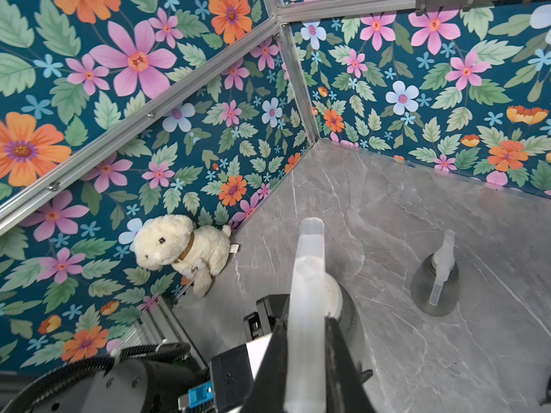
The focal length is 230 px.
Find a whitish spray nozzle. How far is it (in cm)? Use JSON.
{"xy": [443, 261], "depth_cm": 32.8}
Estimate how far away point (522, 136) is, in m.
0.48
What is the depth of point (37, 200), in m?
0.41
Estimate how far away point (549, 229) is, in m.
0.47
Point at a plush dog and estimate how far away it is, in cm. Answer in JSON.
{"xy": [167, 241], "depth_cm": 55.9}
